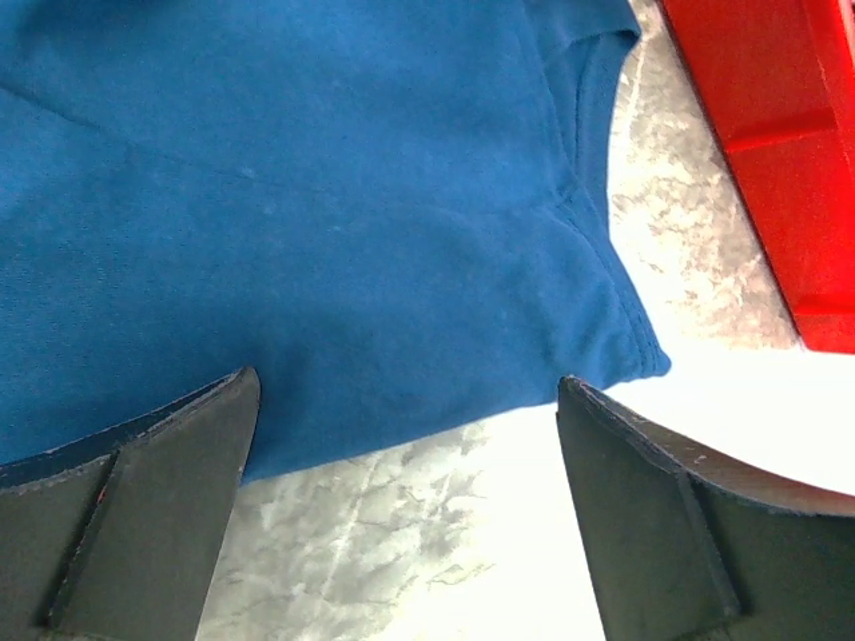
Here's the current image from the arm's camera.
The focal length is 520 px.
Prompt: Looking at this image, would you say the cloth seen at <339, 196> sits more than 6.2 in from the gripper's fingertips in a direct line?
(a) No
(b) Yes
Response: (a) No

Prompt: Using the red crate seen at <770, 63> as the baseline, is the cloth seen at <339, 196> closer to the camera or farther from it?
(a) farther
(b) closer
Response: (b) closer

Prompt: Moving the cloth seen at <339, 196> toward the red crate seen at <770, 63>: is that a move to the left or to the right in this view?
(a) right
(b) left
Response: (a) right

